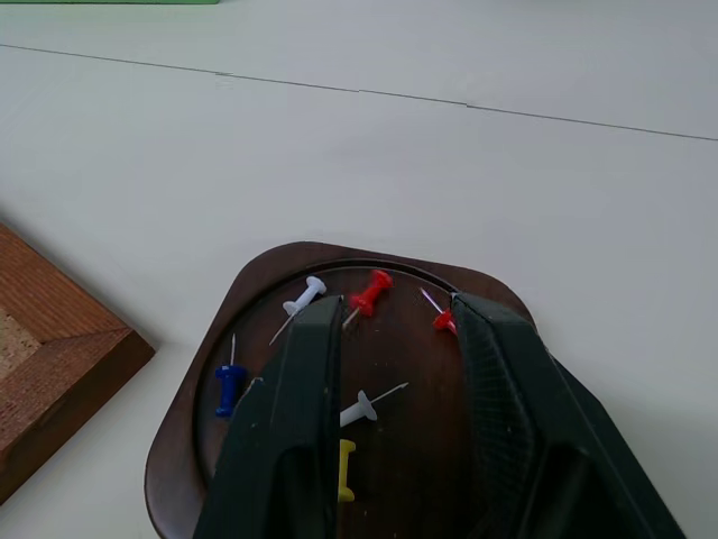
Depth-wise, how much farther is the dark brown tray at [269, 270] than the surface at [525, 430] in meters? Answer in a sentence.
Relative to the surface at [525, 430], the dark brown tray at [269, 270] is further back by 0.083 m.
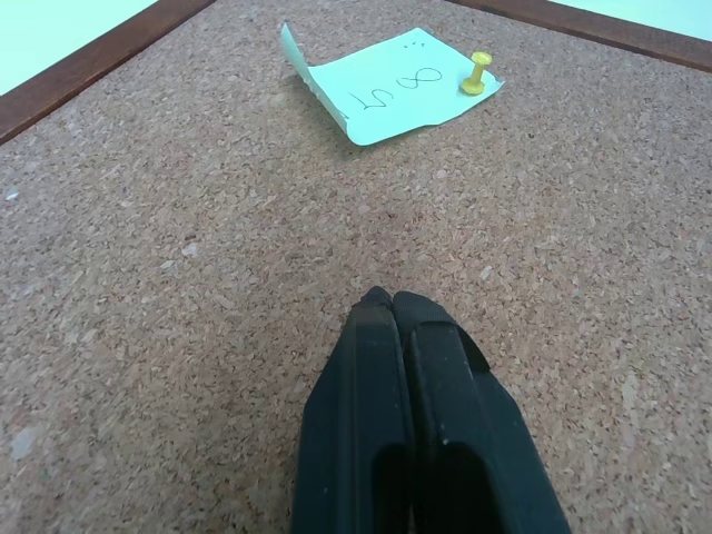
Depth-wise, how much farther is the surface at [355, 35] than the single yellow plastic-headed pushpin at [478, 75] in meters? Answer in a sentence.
Relative to the single yellow plastic-headed pushpin at [478, 75], the surface at [355, 35] is further back by 0.027 m.
